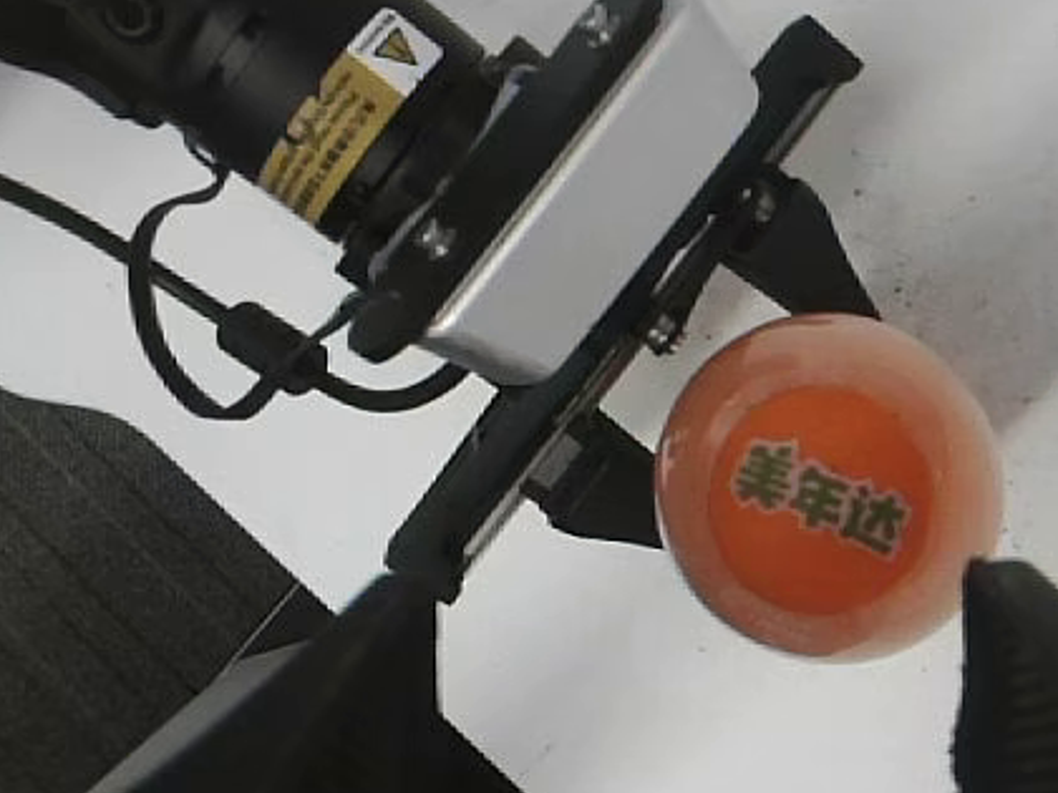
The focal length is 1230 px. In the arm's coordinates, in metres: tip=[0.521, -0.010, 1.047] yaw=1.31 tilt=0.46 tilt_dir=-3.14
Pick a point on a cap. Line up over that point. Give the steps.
Cap: pixel (835, 484)
Spot straight below the gripper: (734, 609)
Offset right in the image ~ 0.013 m
Offset up in the image ~ 0.016 m
Image right, in the arm's axes = (cos(yaw), sin(yaw)) = (cos(1.31), sin(1.31)) = (0.258, 0.966)
Image up, in the arm's axes = (-sin(yaw), cos(yaw)) = (-0.966, 0.258)
Move = offset right * image right + offset up * image up = 0.013 * (0.258, 0.966) + 0.016 * (-0.966, 0.258) = (-0.012, 0.017) m
Goal = tip + move = (0.521, -0.010) + (-0.012, 0.017) = (0.509, 0.007) m
Length of the move = sqrt((-0.012)**2 + 0.017**2) = 0.021 m
Already lined up (within 0.02 m)? 0.021 >= 0.02, so no
